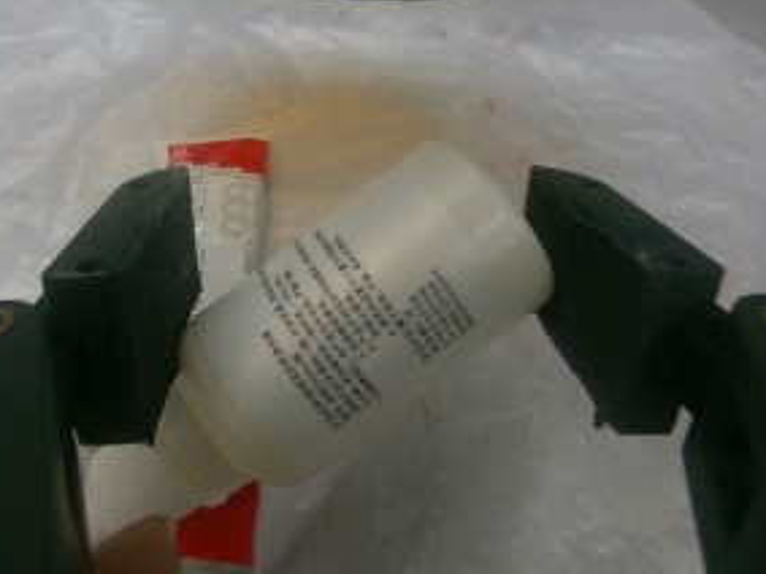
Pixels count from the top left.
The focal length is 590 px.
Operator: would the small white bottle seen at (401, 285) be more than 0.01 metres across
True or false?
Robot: True.
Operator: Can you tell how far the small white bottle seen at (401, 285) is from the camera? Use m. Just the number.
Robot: 0.081
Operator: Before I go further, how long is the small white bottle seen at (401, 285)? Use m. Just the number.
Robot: 0.078
